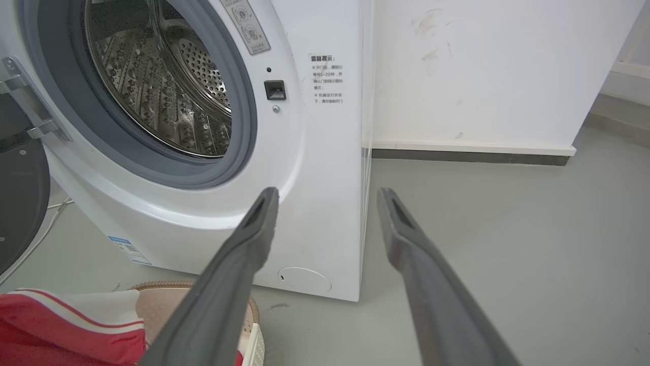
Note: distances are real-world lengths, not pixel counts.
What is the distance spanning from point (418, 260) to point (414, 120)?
0.894 m

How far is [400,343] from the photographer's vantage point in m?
0.496

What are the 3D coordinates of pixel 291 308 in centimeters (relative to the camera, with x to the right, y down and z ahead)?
(-7.2, 29.6, 57.3)

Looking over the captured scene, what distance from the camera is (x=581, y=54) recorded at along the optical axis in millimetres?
656

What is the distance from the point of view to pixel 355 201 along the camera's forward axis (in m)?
0.348

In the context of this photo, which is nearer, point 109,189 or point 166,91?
point 109,189

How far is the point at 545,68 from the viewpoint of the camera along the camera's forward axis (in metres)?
0.699

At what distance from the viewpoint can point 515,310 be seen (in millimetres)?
519

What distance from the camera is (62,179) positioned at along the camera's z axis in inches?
18.49

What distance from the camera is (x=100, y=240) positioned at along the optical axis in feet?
2.593

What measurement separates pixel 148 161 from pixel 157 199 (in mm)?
78

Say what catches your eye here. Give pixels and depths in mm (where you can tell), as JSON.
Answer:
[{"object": "dark skirting", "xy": [472, 157], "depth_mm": 917}, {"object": "cable", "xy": [29, 252]}]

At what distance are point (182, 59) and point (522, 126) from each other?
1.084m

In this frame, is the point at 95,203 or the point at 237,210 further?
the point at 95,203

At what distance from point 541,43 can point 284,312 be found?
97.7cm

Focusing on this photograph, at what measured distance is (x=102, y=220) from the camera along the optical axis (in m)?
0.546

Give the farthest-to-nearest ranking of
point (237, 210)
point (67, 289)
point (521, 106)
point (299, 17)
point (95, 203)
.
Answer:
point (521, 106), point (67, 289), point (95, 203), point (237, 210), point (299, 17)

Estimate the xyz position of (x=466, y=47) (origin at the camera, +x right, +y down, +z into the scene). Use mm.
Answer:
(417, -385, 715)
